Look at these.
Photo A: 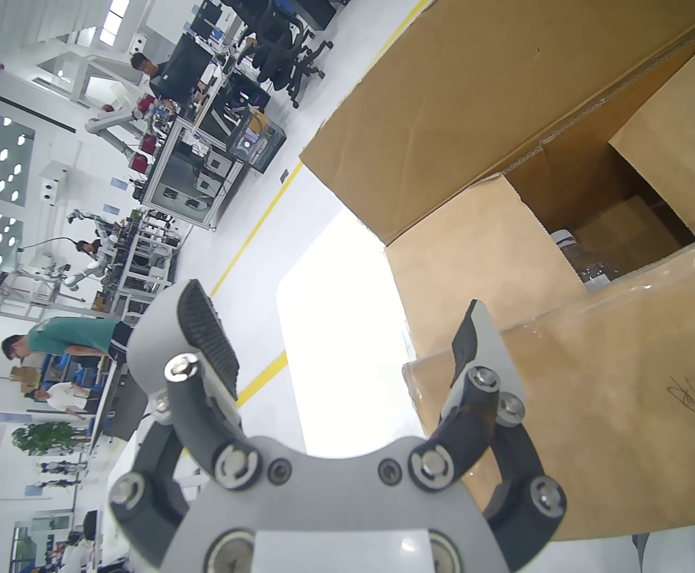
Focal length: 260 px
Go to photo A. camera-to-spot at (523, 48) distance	0.160 meters
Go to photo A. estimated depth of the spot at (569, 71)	0.164 meters
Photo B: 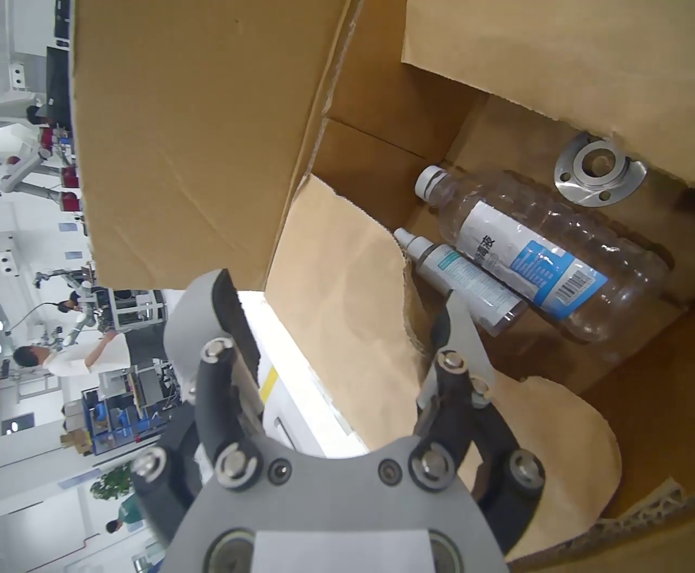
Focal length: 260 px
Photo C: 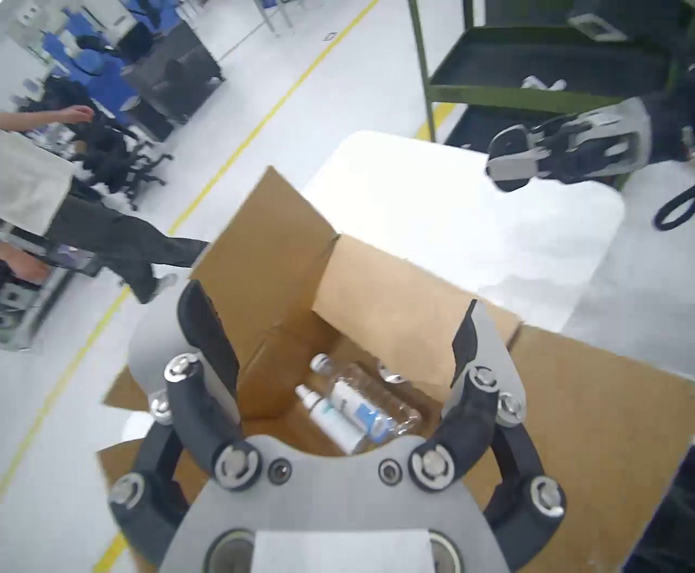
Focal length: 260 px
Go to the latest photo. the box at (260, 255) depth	0.300 meters
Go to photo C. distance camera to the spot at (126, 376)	0.252 meters
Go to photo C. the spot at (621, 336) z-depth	0.321 meters
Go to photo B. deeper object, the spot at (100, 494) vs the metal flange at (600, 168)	The spot at (100, 494)
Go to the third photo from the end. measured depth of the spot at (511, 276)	0.179 meters
